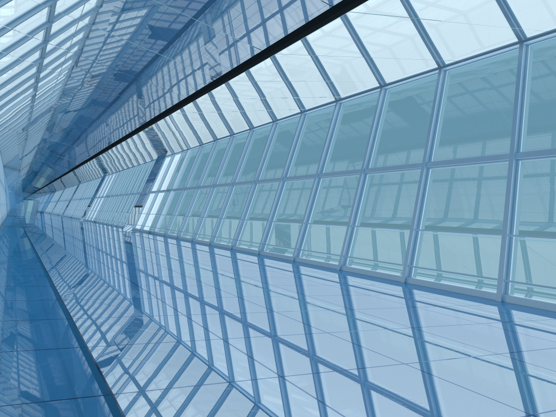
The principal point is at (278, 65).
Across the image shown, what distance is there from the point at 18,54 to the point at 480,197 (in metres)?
53.6

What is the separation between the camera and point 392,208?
155ft

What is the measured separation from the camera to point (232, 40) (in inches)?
294

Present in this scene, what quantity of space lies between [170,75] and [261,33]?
11.3 feet

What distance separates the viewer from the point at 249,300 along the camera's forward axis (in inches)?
216

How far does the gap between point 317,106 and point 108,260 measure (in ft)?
24.6

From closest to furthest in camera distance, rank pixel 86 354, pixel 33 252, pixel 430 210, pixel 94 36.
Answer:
pixel 86 354 → pixel 94 36 → pixel 33 252 → pixel 430 210

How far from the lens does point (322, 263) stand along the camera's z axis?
10796 millimetres

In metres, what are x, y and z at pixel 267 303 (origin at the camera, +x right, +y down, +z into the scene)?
(-0.12, 2.79, 5.38)

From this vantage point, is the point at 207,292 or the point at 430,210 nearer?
the point at 207,292

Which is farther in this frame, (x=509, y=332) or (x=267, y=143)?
(x=267, y=143)

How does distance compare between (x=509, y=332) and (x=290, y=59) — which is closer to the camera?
(x=509, y=332)

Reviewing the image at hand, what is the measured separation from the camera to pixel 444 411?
8.01ft

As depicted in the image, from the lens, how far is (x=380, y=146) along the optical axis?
161 ft

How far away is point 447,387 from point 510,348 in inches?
60.1

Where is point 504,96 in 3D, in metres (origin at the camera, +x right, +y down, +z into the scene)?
(28.42, 3.97, 57.63)

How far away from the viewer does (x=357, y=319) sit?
4.77m

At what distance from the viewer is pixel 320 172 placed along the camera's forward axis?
1292 cm

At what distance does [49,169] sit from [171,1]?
34325 mm

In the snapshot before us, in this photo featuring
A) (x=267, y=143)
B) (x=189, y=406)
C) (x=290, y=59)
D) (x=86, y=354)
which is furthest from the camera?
(x=267, y=143)

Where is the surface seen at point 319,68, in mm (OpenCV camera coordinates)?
(821, 57, 9088)

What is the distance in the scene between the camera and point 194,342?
11.4 ft

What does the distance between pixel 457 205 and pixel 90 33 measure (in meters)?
51.7
